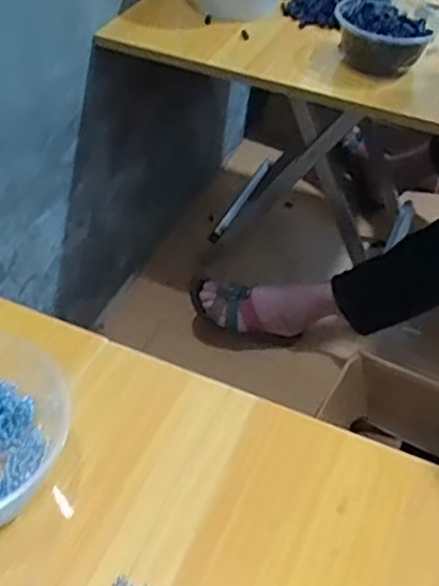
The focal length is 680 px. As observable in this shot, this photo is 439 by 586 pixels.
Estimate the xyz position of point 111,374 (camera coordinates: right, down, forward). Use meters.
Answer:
(-0.082, 0.062, 0.512)

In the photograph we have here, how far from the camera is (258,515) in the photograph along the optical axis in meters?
0.459

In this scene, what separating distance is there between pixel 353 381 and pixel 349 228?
0.317 meters

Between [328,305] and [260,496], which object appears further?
[328,305]

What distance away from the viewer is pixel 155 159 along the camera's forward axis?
128.6 cm

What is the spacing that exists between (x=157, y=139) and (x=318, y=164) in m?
0.321

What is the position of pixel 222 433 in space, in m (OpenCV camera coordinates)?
(0.002, 0.101, 0.486)

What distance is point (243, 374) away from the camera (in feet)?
3.970

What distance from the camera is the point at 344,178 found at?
1.521 m

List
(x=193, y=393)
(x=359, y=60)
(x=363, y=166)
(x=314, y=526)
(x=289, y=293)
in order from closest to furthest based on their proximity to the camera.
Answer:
1. (x=314, y=526)
2. (x=193, y=393)
3. (x=359, y=60)
4. (x=289, y=293)
5. (x=363, y=166)

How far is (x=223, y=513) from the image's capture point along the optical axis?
1.515 feet

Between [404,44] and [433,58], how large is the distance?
83mm

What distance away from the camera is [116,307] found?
46.66 inches

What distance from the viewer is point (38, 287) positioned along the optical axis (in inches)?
38.64

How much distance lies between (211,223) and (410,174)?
0.427m

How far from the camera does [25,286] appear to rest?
956mm

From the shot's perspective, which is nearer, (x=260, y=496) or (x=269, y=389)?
(x=260, y=496)

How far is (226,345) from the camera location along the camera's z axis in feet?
3.906

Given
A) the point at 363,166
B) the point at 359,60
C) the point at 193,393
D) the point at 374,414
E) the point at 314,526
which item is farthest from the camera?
the point at 363,166

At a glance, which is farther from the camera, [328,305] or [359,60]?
[328,305]

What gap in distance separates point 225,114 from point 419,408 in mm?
823

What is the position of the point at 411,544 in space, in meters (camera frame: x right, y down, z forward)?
(0.125, 0.164, 0.443)

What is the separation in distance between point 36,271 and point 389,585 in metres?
0.705
